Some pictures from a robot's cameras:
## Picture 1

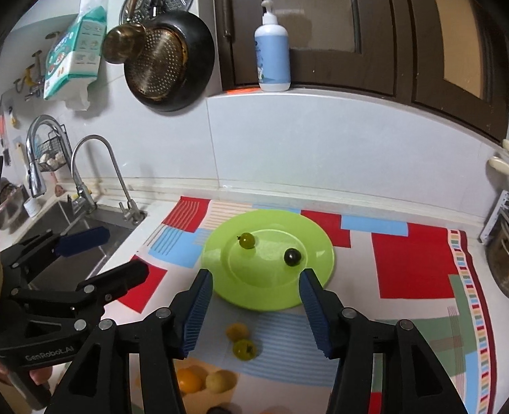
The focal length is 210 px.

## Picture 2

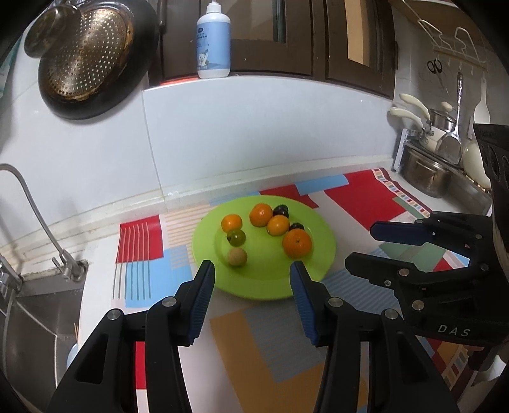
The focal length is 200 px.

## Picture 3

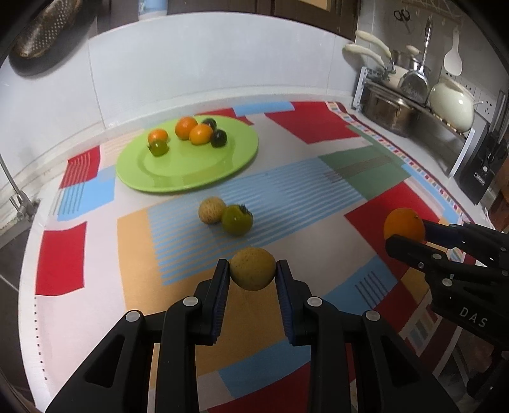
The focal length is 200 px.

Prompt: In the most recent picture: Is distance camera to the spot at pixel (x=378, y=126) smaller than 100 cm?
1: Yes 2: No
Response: 1

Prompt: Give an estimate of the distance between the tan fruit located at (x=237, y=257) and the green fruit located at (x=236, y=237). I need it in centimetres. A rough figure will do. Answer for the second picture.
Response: 4 cm.

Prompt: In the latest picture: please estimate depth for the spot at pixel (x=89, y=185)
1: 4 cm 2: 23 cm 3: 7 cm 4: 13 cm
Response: 2

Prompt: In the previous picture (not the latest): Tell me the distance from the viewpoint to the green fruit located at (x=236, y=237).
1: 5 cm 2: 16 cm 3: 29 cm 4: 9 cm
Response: 3

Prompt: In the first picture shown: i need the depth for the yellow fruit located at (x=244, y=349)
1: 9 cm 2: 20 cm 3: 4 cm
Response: 2

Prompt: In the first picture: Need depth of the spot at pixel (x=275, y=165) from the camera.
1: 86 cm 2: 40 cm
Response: 2

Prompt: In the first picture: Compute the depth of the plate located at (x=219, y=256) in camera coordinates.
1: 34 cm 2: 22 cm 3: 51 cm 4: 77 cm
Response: 1

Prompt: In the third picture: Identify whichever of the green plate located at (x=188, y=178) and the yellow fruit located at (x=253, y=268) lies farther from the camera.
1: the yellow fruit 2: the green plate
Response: 2

